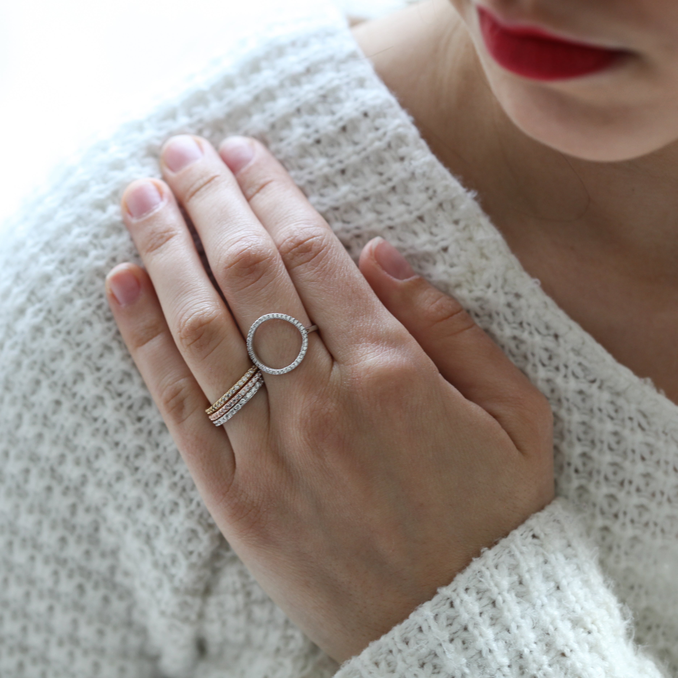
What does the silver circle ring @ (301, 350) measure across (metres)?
0.021
